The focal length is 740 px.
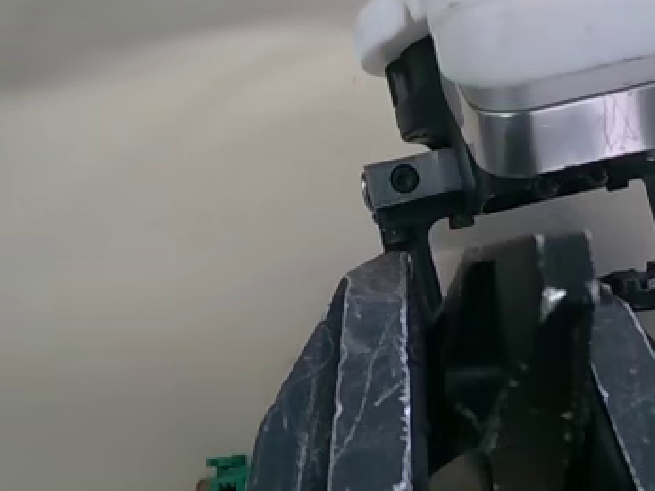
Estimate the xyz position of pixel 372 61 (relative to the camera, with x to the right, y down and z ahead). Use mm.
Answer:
(10, -38, 152)

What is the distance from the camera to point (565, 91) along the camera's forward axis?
8.3cm

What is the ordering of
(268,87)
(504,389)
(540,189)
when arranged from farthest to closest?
(268,87) → (540,189) → (504,389)

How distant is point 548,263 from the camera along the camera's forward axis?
6.6 cm

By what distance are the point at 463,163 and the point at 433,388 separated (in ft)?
0.205

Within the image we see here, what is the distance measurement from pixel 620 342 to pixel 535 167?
0.024 metres

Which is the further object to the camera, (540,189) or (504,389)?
(540,189)

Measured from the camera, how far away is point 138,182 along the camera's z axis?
215 mm

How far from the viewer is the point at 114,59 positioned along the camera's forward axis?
230 mm

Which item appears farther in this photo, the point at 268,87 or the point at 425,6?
the point at 268,87

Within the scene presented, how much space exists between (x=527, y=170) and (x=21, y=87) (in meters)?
0.192

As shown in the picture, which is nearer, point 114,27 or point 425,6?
point 425,6

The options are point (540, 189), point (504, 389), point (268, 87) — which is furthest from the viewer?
point (268, 87)

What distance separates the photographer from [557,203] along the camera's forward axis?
7.14 inches

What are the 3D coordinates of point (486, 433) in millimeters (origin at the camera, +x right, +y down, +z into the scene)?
(16, 19, 73)

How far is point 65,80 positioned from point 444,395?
0.192 m

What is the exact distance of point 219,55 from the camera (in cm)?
22.3

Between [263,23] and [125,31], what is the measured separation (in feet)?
0.145

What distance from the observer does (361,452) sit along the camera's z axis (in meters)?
0.064

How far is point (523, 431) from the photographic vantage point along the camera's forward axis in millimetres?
70

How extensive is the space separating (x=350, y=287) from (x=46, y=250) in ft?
0.494

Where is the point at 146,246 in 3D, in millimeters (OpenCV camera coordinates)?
(-48, 0, 207)

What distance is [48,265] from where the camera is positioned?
212 millimetres
